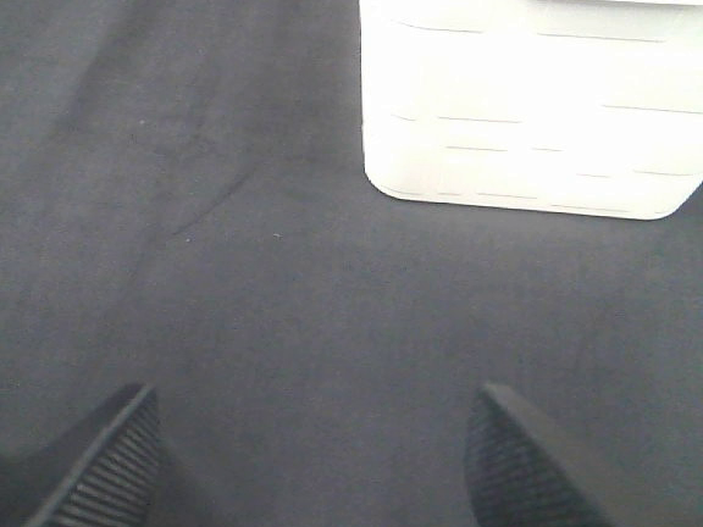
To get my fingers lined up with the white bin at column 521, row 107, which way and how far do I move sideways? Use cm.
right by 11.7
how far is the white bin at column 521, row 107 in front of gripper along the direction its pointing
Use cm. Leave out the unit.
23.5
